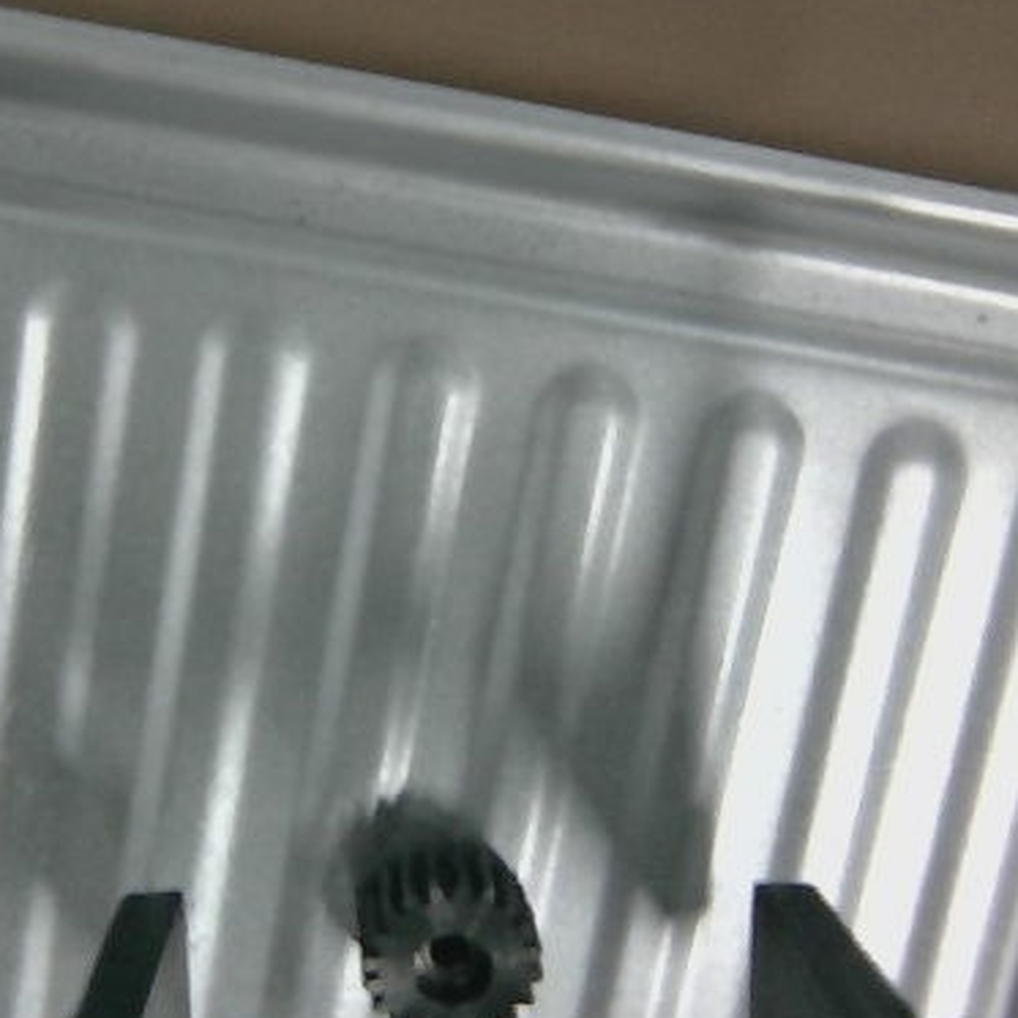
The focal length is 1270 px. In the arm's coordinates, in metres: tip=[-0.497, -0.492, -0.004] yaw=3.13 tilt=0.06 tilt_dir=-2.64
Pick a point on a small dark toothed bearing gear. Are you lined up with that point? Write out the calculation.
Small dark toothed bearing gear: at (448, 923)
Going straight down, the gripper lands at: (464, 945)
Gap right in the picture ≈ -0.003 m
Gap up in the picture ≈ 0.008 m
Picture right, in the arm's axes = (cos(yaw), sin(yaw)) = (cos(3.13), sin(3.13)) = (-1.000, 0.012)
Picture up, in the arm's axes = (-sin(yaw), cos(yaw)) = (-0.012, -1.000)
Move = gap right × picture right + gap up × picture up = -0.003 × (-1.000, 0.012) + 0.008 × (-0.012, -1.000) = (0.003, -0.008) m
Goal = tip + move = (-0.497, -0.492) + (0.003, -0.008) = (-0.494, -0.500) m
Distance to move = √(0.003² + (-0.008)²) = 0.009 m
Lined up (within 0.02 m)? 0.009 < 0.02, so yes
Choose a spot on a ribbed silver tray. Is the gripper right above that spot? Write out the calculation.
Ribbed silver tray: at (132, 454)
Going straight down, the gripper lands at: (464, 945)
Gap right in the picture ≈ -0.039 m
Gap up in the picture ≈ 0.064 m
Picture right, in the arm's axes = (cos(yaw), sin(yaw)) = (cos(3.13), sin(3.13)) = (-1.000, 0.012)
Picture up, in the arm's axes = (-sin(yaw), cos(yaw)) = (-0.012, -1.000)
Move = gap right × picture right + gap up × picture up = -0.039 × (-1.000, 0.012) + 0.064 × (-0.012, -1.000) = (0.038, -0.064) m
Goal = tip + move = (-0.497, -0.492) + (0.038, -0.064) = (-0.459, -0.556) m
Distance to move = √(0.038² + (-0.064)²) = 0.074 m
Lined up (within 0.02 m)? 0.074 ≥ 0.02, so no
